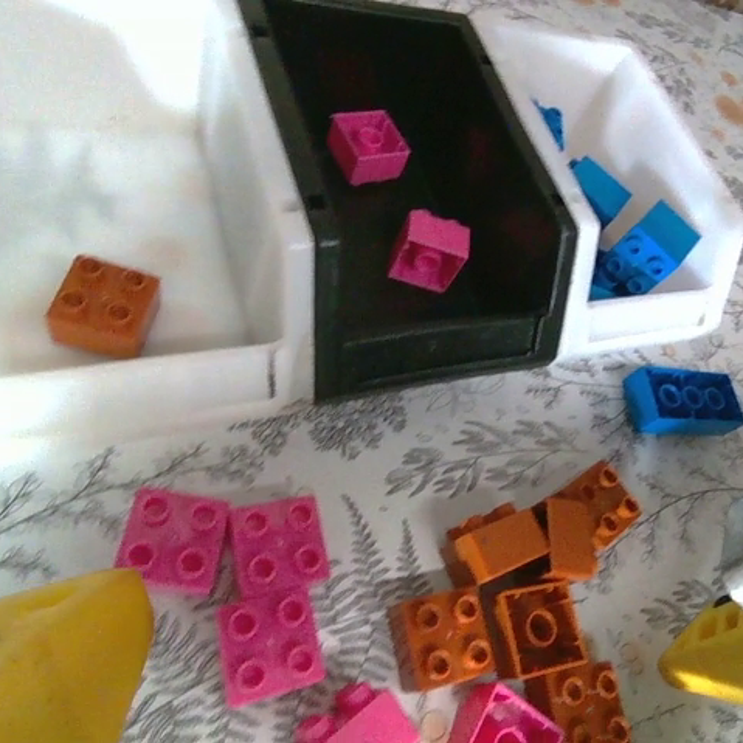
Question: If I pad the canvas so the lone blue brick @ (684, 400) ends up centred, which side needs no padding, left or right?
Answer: Left.

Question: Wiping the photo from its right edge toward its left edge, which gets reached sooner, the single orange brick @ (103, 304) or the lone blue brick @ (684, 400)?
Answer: The lone blue brick.

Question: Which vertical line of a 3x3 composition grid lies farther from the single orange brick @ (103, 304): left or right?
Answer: Right.

